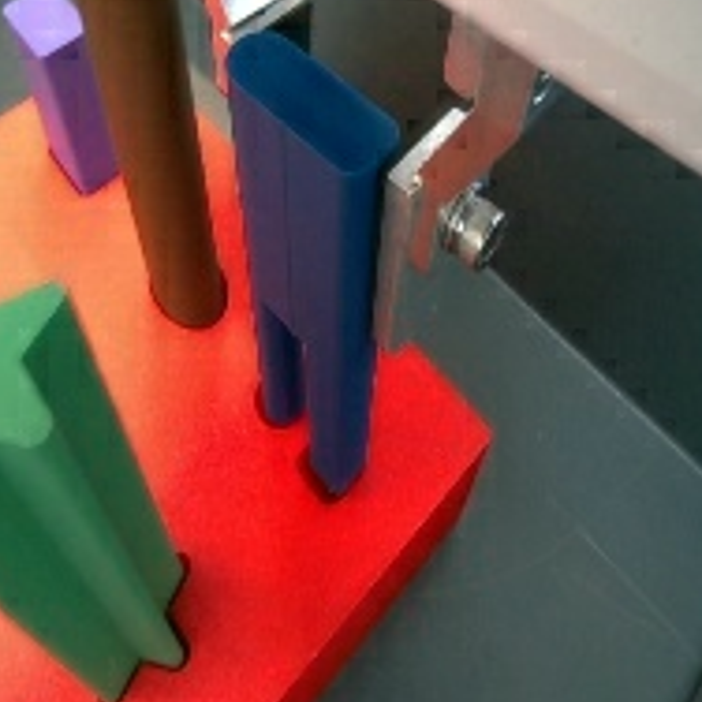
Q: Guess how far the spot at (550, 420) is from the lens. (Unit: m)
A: 0.260 meters.
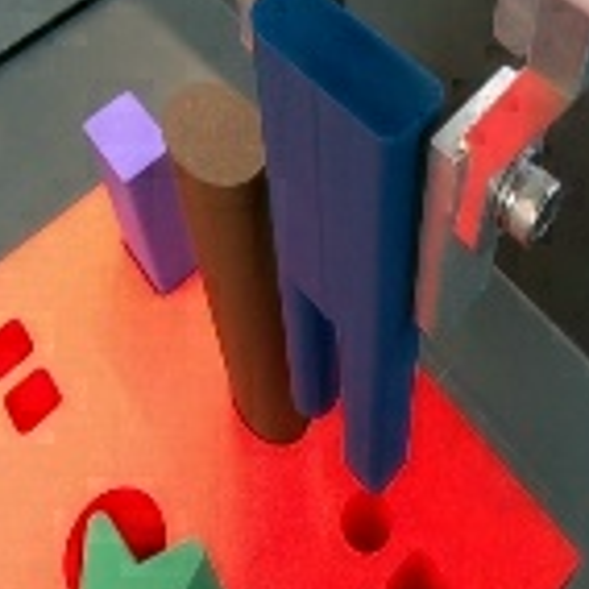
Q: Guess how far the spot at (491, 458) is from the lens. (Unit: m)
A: 0.226 meters.
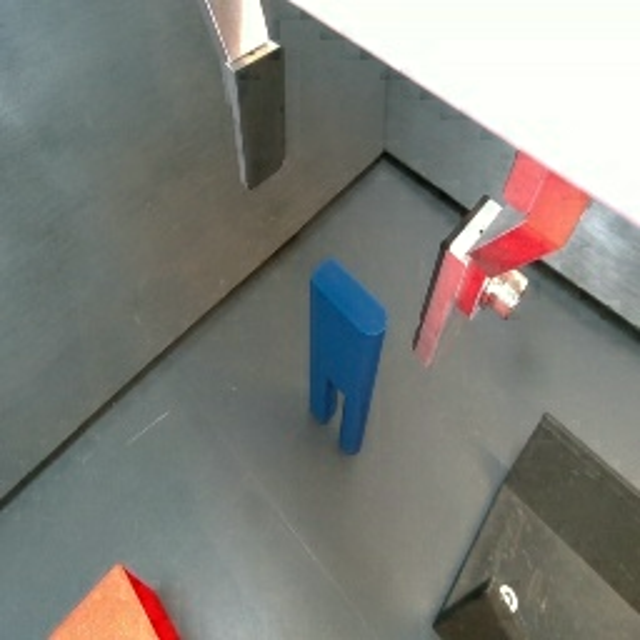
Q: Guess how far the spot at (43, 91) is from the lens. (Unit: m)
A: 0.229 meters.
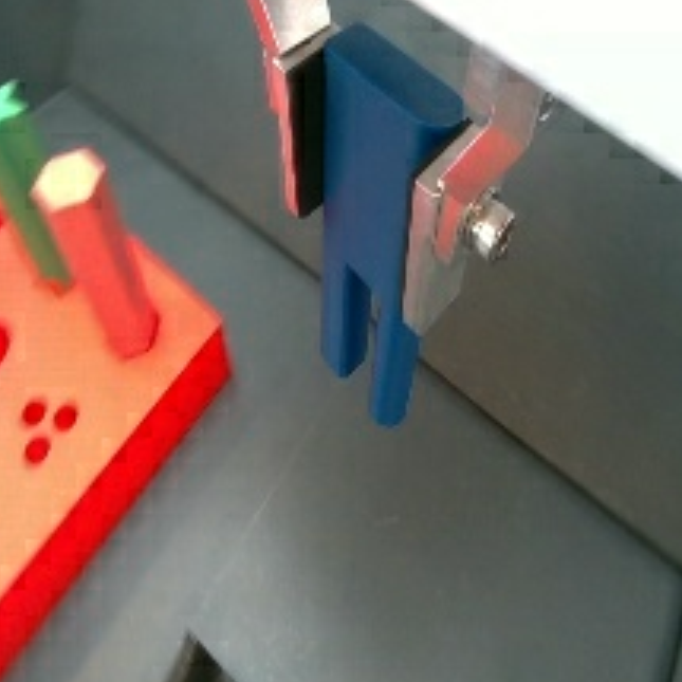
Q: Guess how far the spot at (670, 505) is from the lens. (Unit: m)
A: 0.314 meters.
